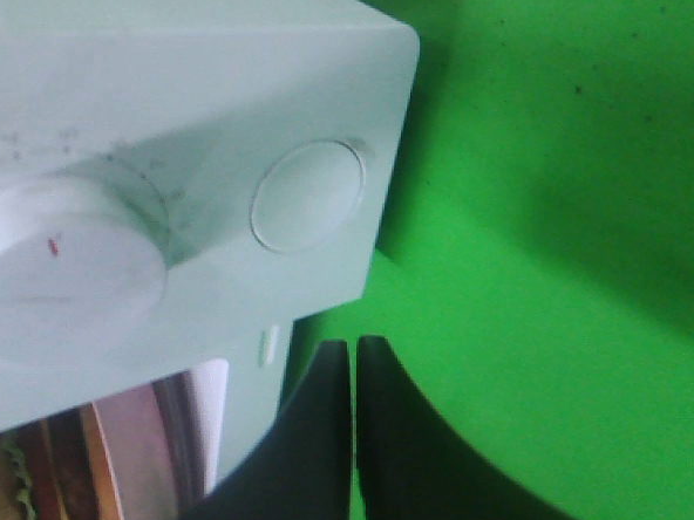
Looking at point (104, 22) and point (333, 175), the one further back is point (333, 175).
Looking at point (674, 293) and point (6, 291), the one further back is point (674, 293).
Measured from the camera, point (488, 257) is 6.5 in away.
The z-distance from the camera to point (355, 177) is 5.9 in.
Point (2, 374) has a depth from the camera of 5.3 in.
As the crow flies, point (355, 177) to point (104, 22) is 2.7 in.
The direct distance between point (2, 374) and point (6, 291) works out to 1.6 in.
